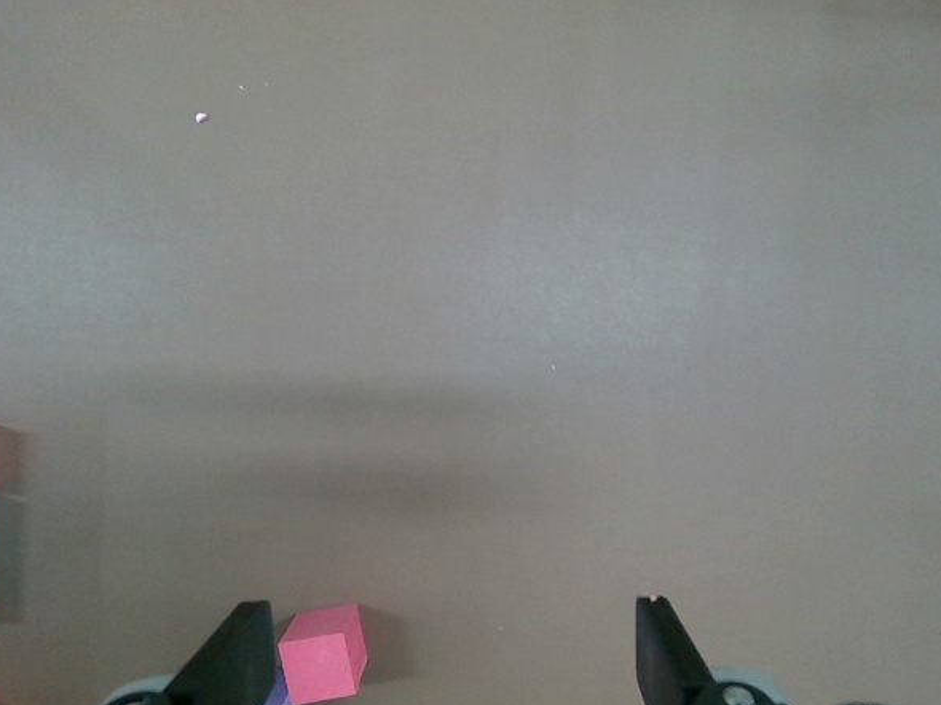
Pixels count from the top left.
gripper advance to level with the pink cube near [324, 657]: 35 centimetres.
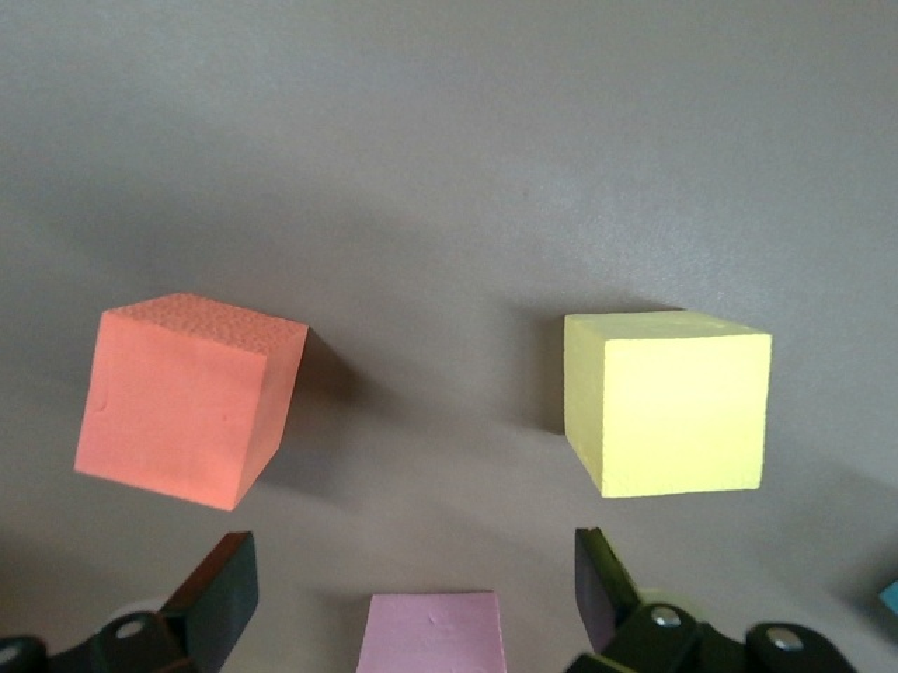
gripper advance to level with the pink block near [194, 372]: 3 centimetres.
